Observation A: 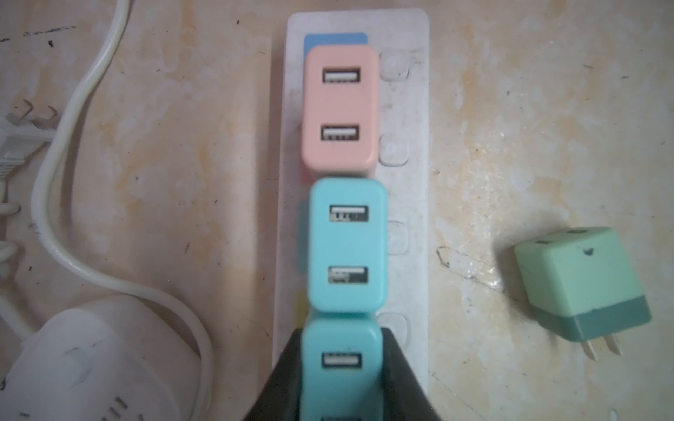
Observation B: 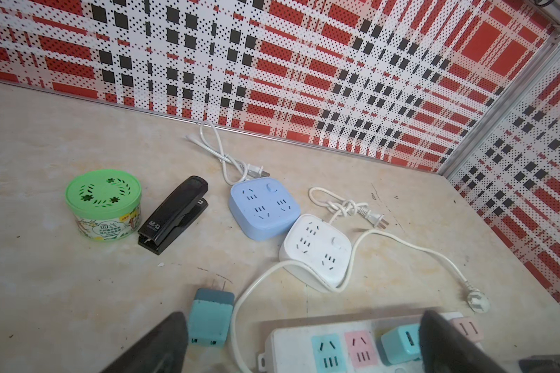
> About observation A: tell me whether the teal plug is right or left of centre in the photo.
right
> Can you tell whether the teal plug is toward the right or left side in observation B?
right
